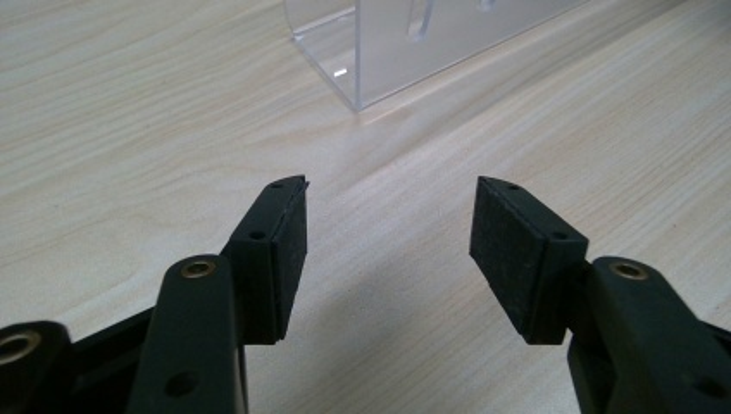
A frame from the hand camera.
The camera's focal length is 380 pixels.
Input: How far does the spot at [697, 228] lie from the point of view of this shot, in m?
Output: About 0.15 m.
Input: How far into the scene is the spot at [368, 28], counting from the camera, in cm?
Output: About 14 cm.
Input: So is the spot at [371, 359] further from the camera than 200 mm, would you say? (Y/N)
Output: N.
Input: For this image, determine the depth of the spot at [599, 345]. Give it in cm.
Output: About 7 cm.
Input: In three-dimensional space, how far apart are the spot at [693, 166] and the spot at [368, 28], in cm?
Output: About 15 cm.
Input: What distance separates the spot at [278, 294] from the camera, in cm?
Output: About 8 cm.
